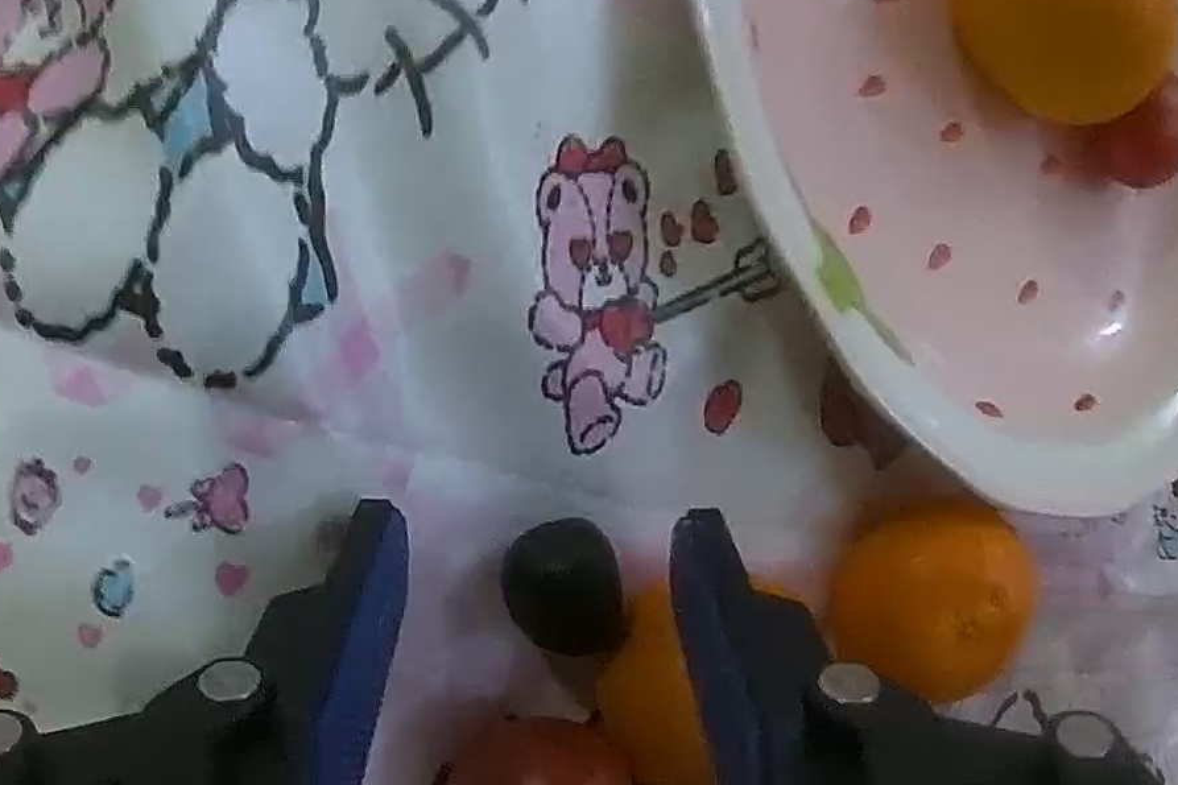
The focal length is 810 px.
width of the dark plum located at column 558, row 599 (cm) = 1.9
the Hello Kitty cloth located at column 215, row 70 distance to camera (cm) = 10.9
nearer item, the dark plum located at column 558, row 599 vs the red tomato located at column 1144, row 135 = dark plum
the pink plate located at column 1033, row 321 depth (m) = 0.173
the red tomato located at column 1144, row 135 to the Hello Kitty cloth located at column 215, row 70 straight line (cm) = 21.2
